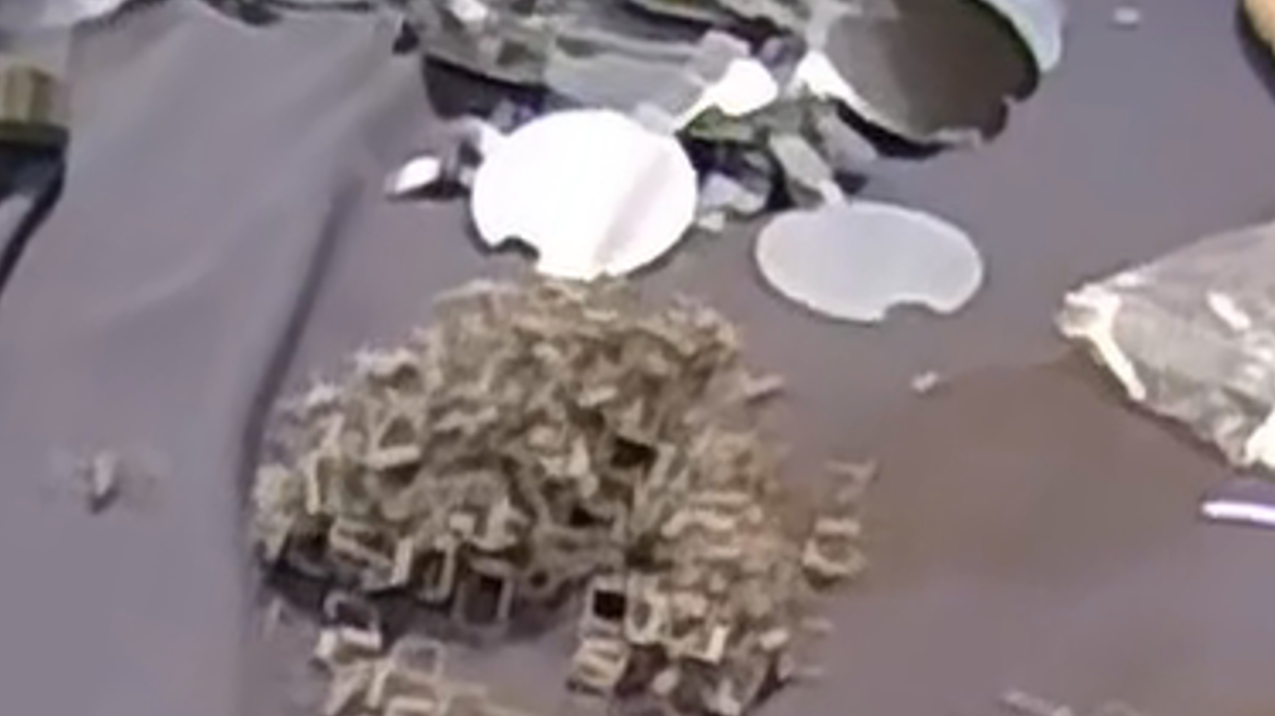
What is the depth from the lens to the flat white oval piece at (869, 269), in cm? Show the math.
Edge pixels: (756, 269), (980, 254)
Physical size across the view ≈ 5.7 cm
Size in the image = √((980 - 756)² + (269 - 254)²) = 225 px
Focal length ≈ 2720 px
Distance from the camera = focal length · physical size / size in the image = 2720 · 5.7 / 225 = 68.9 cm
